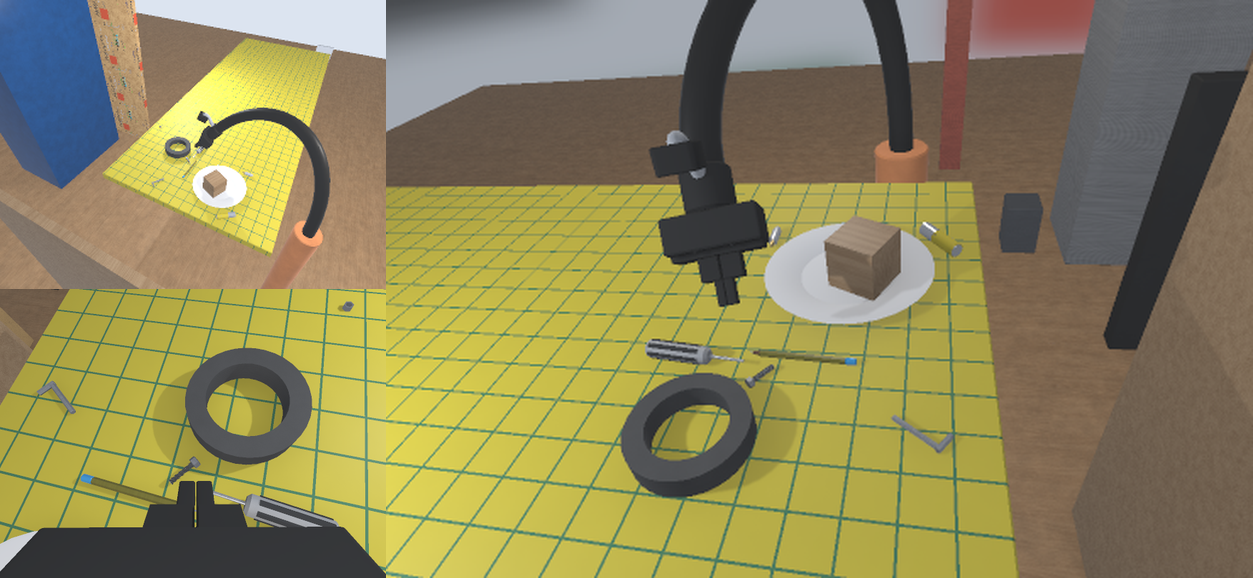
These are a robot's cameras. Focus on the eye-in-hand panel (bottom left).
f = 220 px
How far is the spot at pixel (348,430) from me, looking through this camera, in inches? 8.0 in
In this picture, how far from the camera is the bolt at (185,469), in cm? 20.0 cm
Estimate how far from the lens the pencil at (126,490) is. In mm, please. 199 mm
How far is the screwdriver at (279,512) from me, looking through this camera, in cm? 16.6 cm
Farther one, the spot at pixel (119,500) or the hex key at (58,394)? the hex key at (58,394)
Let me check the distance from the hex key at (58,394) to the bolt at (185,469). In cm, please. 16.6 cm
